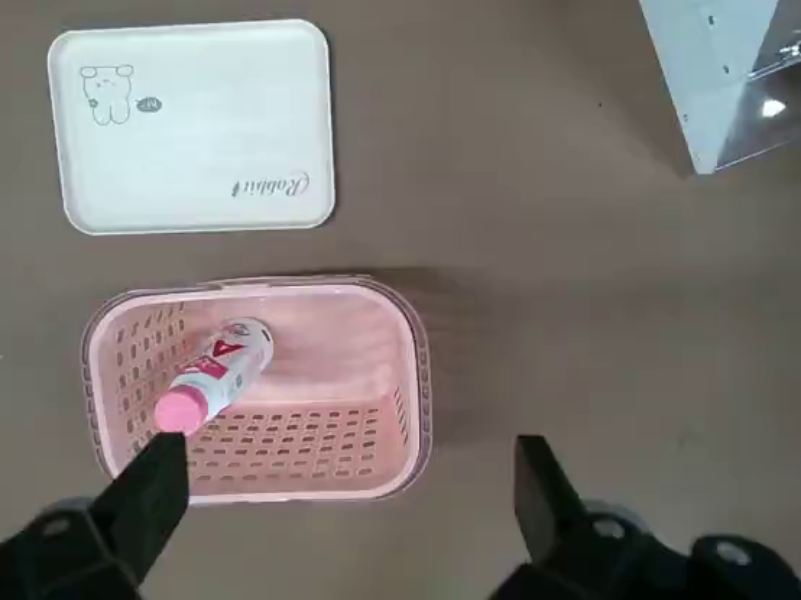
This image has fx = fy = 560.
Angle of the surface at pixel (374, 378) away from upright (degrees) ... 86
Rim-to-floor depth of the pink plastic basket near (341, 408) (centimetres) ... 17.0
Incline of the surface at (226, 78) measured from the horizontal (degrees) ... 1
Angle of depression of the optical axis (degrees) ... 78
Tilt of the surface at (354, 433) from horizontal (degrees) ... 83
